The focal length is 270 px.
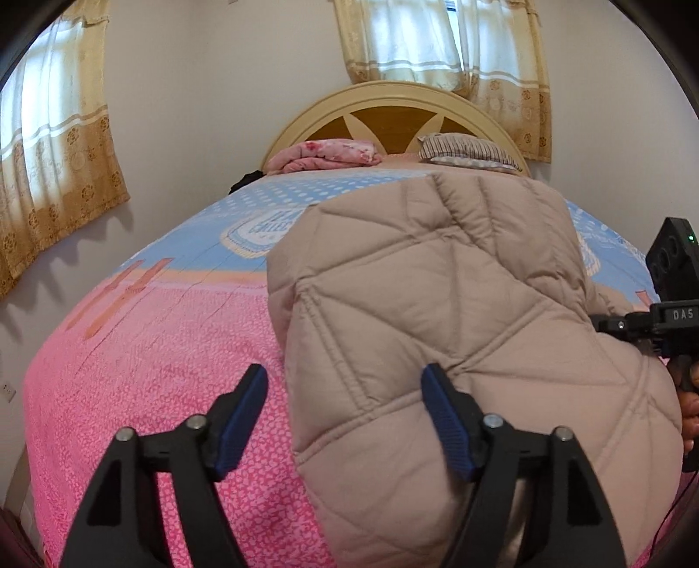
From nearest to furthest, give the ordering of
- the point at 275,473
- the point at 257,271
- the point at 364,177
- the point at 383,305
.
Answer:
the point at 383,305, the point at 275,473, the point at 257,271, the point at 364,177

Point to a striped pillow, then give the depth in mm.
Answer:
[468, 151], 1236 mm

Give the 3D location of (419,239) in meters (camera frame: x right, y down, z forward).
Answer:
(0.044, -0.033, 0.146)

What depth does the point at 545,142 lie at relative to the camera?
1.22 meters

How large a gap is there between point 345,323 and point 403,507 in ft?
0.26

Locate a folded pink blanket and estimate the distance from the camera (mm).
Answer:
(323,155), 1180 mm

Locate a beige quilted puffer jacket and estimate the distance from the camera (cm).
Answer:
(459, 332), 11.1 cm

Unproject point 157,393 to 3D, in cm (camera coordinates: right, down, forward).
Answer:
(-19.2, 9.9, 21.7)

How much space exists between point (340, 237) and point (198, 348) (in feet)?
0.73

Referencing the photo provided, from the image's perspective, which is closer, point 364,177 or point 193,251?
point 193,251

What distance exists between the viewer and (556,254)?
12.1 cm

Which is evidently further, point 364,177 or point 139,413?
point 364,177

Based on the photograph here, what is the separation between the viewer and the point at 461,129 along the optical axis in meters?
1.36

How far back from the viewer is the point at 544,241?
0.13 m

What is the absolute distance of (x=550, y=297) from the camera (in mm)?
115

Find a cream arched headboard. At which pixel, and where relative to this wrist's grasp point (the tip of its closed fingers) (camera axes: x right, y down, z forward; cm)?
(393, 114), offset (32.9, -121.0, 127.0)

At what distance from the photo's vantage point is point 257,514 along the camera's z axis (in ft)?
0.44

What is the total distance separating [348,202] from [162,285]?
1.330 ft

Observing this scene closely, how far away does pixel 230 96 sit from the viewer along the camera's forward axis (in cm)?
147.8

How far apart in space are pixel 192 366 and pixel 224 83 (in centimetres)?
221.1

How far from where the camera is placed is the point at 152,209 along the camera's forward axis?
1305 mm
